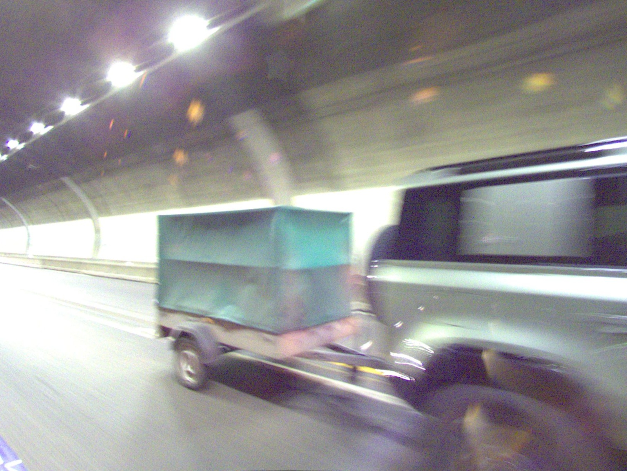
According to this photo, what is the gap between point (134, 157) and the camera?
20518mm

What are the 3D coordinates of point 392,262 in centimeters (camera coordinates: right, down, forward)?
(45, 15, 230)

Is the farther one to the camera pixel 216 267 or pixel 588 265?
pixel 216 267

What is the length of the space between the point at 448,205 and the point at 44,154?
1167 inches

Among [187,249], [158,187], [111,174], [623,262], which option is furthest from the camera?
[111,174]

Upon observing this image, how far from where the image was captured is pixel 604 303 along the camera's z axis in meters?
1.63

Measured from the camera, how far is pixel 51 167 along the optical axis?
26.6 metres

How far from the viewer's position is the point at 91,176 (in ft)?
81.2

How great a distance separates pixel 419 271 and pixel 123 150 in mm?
21785

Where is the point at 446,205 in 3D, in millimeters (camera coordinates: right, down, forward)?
(712, -155, 2152)

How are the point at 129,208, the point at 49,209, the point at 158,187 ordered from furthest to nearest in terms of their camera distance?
the point at 49,209 > the point at 129,208 > the point at 158,187

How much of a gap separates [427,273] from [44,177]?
34.8 m

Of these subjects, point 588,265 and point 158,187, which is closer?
point 588,265

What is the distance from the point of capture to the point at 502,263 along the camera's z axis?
6.41ft

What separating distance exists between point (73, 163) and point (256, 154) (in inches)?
616

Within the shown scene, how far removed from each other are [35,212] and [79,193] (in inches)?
538

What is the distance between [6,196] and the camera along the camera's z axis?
3829cm

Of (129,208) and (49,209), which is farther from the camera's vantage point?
(49,209)

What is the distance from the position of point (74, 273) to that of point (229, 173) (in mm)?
7813

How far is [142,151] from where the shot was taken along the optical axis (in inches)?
770

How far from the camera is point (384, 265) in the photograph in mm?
2319

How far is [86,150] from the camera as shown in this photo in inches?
870

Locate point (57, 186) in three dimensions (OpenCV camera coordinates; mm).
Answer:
(-19927, -3715, 29308)
